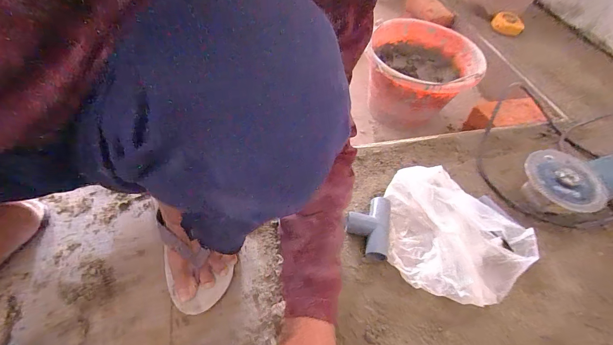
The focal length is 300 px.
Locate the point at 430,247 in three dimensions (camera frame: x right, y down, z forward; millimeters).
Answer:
(161, 97, 386)

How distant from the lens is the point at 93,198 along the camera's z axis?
0.507m

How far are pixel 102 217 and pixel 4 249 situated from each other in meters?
0.117

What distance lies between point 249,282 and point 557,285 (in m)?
0.437

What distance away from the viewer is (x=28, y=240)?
44.4cm

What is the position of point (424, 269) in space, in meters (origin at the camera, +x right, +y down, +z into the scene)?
(0.149, 0.122, 0.375)

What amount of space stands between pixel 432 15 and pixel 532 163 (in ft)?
2.239

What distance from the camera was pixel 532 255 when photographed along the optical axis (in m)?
0.360

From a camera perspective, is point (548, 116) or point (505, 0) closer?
point (548, 116)

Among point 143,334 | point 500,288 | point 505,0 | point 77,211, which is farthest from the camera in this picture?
point 505,0

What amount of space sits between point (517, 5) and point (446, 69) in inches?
10.87

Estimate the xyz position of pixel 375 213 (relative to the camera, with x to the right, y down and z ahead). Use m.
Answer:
(0.094, 0.056, 0.407)

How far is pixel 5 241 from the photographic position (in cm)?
41.4

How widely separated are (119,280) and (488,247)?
1.662ft

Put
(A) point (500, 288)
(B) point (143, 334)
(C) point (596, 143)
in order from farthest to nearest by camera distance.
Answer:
(C) point (596, 143)
(B) point (143, 334)
(A) point (500, 288)

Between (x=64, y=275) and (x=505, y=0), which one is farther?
(x=505, y=0)

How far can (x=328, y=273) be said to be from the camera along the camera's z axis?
25.7cm

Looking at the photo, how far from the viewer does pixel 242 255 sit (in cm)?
46.9

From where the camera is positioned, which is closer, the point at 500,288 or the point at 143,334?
the point at 500,288

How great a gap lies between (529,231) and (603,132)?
1.418ft

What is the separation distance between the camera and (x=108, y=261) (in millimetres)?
447

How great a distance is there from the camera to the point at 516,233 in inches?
14.93

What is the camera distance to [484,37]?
74.5 centimetres
